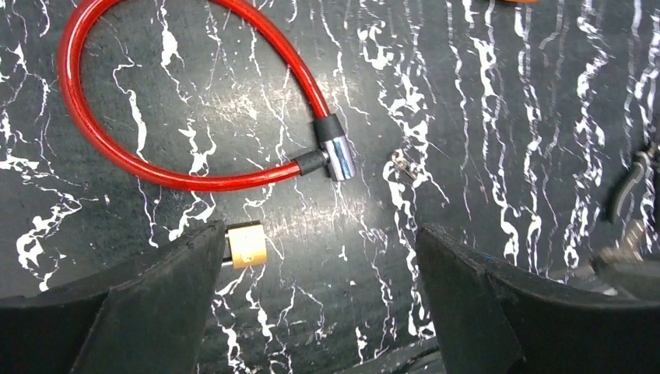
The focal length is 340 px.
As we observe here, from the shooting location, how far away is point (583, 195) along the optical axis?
0.45 m

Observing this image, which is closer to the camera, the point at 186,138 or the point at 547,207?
the point at 186,138

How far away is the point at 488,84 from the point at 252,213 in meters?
0.29

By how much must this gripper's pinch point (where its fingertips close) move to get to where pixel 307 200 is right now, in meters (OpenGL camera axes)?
(-0.014, 0.008, -0.177)

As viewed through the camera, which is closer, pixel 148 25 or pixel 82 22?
pixel 82 22

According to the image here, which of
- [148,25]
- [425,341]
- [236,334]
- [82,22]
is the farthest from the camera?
[425,341]

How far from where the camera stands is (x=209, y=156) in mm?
293

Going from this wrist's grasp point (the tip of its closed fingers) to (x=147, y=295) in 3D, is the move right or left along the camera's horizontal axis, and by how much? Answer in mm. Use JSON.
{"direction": "left", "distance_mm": 42}

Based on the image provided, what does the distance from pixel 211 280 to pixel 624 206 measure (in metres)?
0.58

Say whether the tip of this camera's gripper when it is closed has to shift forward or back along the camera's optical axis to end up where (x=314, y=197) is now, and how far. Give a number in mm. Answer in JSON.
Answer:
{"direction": "forward", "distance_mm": 178}

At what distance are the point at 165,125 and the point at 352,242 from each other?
20.6 cm

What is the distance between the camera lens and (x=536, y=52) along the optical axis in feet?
1.28

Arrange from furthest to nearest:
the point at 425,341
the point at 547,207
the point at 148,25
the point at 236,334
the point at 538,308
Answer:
the point at 547,207 → the point at 425,341 → the point at 236,334 → the point at 148,25 → the point at 538,308

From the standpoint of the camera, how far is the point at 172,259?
100 millimetres

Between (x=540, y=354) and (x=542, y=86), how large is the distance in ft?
1.41

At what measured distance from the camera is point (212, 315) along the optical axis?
312 millimetres

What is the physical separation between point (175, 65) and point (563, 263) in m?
0.52

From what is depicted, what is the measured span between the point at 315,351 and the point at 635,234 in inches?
19.64

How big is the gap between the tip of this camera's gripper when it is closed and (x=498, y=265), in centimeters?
7.4

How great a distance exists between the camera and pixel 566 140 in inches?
16.64

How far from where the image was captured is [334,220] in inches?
13.30

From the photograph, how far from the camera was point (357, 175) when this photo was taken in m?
0.34

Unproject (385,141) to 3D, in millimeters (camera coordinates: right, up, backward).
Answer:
(63, 50, -344)

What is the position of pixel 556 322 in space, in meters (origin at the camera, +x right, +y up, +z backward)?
(0.041, -0.023, -0.059)

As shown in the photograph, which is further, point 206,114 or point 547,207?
point 547,207

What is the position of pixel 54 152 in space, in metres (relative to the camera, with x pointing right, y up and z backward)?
(-0.209, 0.029, -0.257)

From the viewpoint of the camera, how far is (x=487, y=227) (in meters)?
0.40
